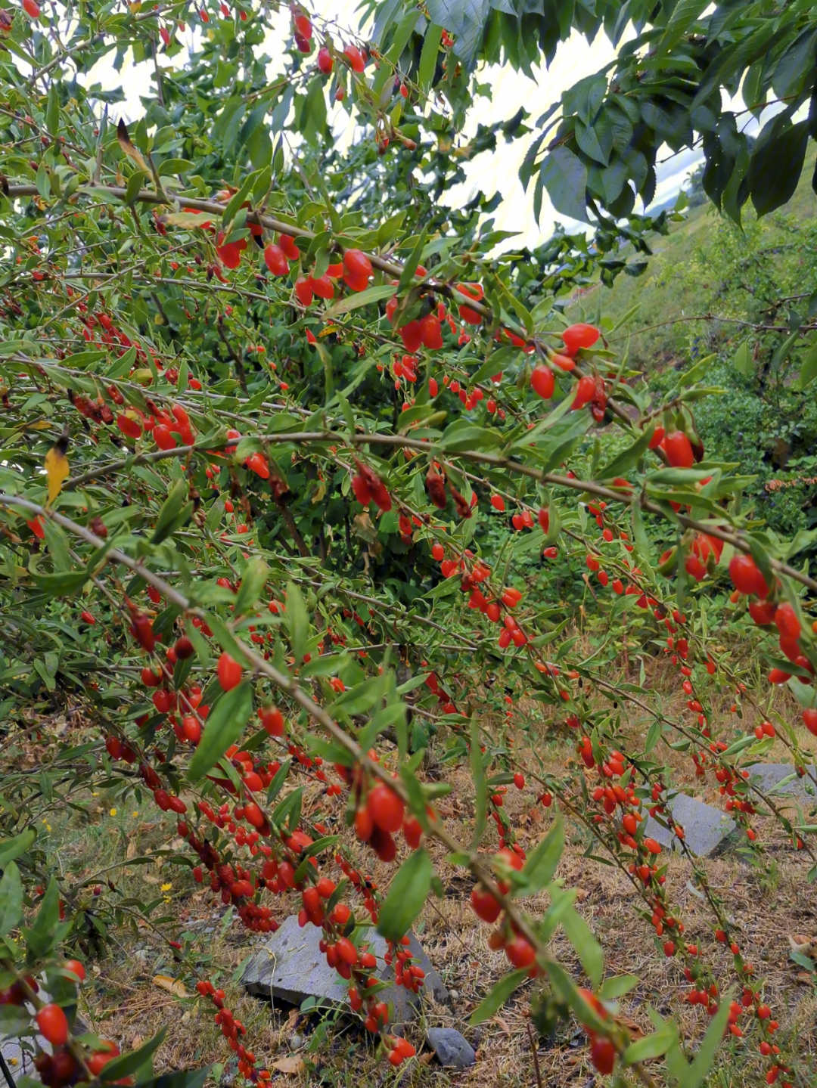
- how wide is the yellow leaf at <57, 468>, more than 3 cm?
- No.
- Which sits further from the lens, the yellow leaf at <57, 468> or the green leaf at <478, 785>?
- The yellow leaf, it's more distant.
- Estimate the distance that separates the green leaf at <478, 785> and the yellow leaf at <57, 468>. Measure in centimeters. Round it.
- About 26 cm, straight-line.
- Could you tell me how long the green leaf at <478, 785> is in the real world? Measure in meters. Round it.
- I make the green leaf at <478, 785> about 0.05 m.
